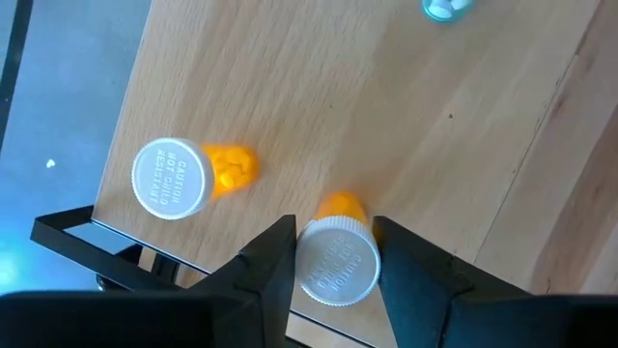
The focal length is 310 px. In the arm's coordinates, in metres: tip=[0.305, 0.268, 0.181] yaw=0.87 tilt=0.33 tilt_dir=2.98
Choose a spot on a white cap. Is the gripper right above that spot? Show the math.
White cap: pixel (172, 180)
Going straight down, the gripper lands at: (339, 231)
Gap right in the image ≈ -0.052 m
Gap up in the image ≈ 0.019 m
Image right, in the arm's axes = (cos(yaw), sin(yaw)) = (cos(0.87), sin(0.87)) = (0.645, 0.764)
Image up, in the arm's axes = (-sin(yaw), cos(yaw)) = (-0.764, 0.645)
Move = gap right · image right + gap up · image up = -0.052 · (0.645, 0.764) + 0.019 · (-0.764, 0.645) = (-0.048, -0.027) m
New position = tip + move = (0.305, 0.268) + (-0.048, -0.027) = (0.257, 0.241) m
Length of the move = √((-0.048)² + (-0.027)²) = 0.055 m
Lined up (within 0.02 m)? 0.055 ≥ 0.02, so no
